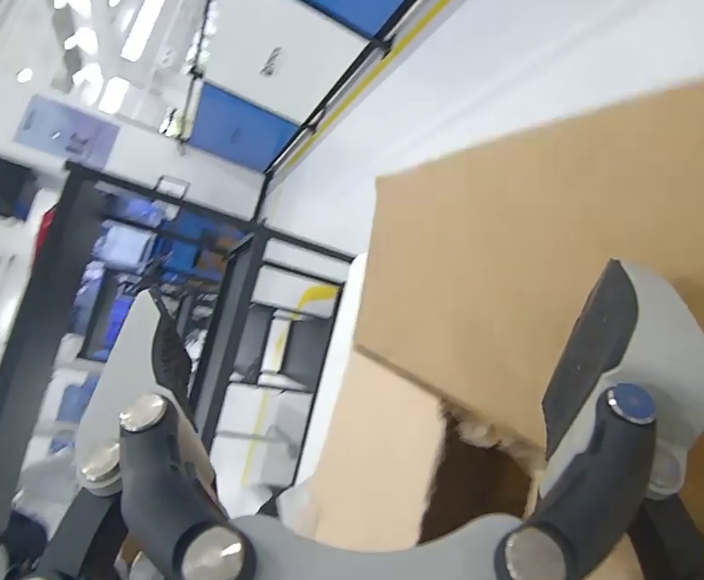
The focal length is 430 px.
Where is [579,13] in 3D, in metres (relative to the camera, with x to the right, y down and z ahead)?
(0.736, -0.892, 1.277)

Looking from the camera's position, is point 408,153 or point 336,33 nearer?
point 408,153

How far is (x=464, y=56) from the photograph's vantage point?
1883mm

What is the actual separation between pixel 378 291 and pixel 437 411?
8.6 centimetres

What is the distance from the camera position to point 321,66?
10.195 ft

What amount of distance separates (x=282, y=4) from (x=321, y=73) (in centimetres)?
64.9

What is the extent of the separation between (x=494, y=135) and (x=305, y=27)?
188.9 cm

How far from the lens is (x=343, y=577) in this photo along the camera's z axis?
6.4 cm

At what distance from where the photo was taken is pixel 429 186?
0.742ft

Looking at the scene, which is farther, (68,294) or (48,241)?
(68,294)

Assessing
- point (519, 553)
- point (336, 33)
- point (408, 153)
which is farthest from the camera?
point (336, 33)

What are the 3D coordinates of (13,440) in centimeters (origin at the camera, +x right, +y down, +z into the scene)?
(-66.7, 30.0, 91.6)

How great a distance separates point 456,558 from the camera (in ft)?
0.214

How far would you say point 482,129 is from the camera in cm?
162.1

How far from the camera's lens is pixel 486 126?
159.6 centimetres

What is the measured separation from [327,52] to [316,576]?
10.979 feet

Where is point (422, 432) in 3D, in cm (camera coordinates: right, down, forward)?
(3.2, 7.1, 21.4)

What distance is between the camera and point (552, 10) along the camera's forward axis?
4.601ft

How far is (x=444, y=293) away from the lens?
0.692 ft

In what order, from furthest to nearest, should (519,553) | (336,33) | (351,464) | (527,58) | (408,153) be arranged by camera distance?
(336,33) > (408,153) > (527,58) > (351,464) > (519,553)

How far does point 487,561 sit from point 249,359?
6.735 ft

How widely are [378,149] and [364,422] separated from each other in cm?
235.8

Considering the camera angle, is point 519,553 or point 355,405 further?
point 355,405
